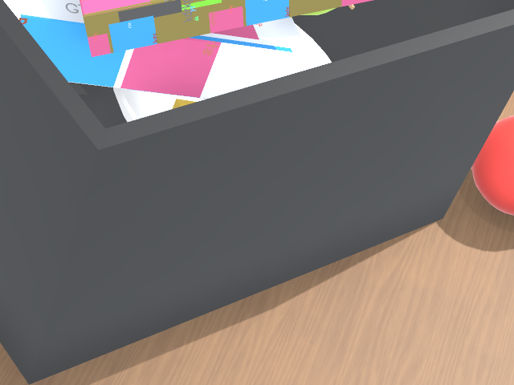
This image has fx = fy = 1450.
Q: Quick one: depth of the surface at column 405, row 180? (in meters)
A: about 0.83 m
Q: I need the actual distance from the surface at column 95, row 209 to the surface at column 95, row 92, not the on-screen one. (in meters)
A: about 0.25 m
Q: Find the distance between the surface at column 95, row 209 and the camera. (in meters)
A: about 0.65 m
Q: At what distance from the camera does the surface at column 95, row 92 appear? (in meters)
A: about 0.89 m
